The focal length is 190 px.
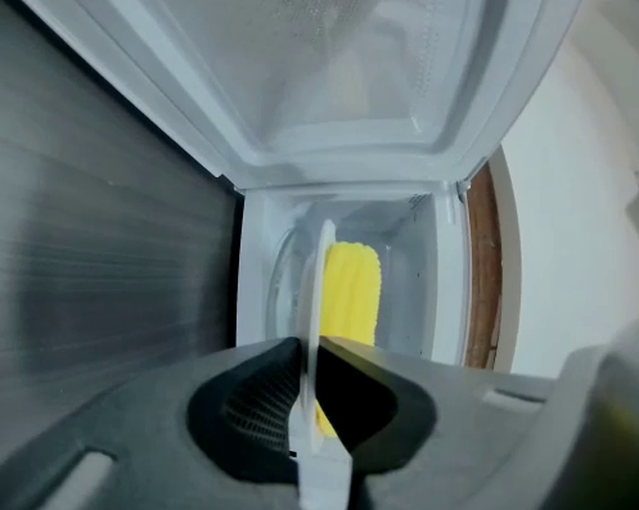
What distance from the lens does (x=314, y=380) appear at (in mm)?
100

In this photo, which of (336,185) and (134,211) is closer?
(134,211)

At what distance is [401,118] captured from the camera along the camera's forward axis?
111mm

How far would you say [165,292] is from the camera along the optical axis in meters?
0.13

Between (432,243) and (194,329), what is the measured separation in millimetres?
244

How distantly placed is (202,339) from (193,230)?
0.11 metres

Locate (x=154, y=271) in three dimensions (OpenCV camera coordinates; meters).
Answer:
(-0.122, 0.014, 0.117)

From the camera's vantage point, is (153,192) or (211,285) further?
(211,285)

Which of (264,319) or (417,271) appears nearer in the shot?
(264,319)

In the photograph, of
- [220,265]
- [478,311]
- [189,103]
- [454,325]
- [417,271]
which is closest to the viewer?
[189,103]

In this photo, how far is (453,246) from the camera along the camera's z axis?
168 millimetres

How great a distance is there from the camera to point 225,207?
0.642 feet

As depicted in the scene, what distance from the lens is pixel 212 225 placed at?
179 millimetres

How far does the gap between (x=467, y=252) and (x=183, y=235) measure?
0.853 feet

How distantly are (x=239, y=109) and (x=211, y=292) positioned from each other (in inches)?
6.51

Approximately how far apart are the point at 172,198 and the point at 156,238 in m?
0.04

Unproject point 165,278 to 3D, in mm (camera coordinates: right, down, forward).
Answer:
(-120, 19, 126)

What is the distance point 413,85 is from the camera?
0.09 metres

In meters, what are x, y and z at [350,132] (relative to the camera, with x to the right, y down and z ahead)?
(0.024, -0.091, 0.129)

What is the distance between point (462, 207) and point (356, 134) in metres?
0.13

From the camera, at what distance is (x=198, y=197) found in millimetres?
157

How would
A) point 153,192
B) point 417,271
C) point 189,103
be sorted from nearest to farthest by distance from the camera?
point 189,103 → point 153,192 → point 417,271

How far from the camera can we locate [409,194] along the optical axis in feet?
0.61
